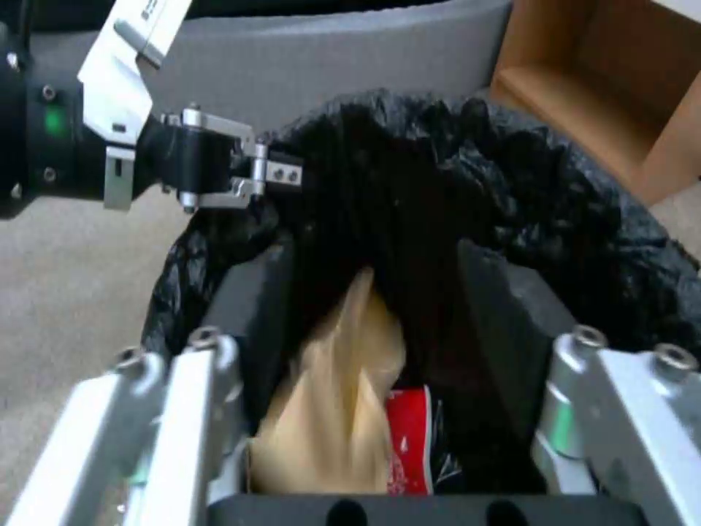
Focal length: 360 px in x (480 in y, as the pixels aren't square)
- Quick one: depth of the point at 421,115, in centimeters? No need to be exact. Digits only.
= 26
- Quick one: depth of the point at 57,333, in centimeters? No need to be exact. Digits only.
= 48
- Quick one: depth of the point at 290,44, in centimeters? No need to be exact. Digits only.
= 65
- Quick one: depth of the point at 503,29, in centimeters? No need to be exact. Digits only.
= 89
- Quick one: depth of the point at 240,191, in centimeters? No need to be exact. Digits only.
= 22
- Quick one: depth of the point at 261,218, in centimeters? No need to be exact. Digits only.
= 25
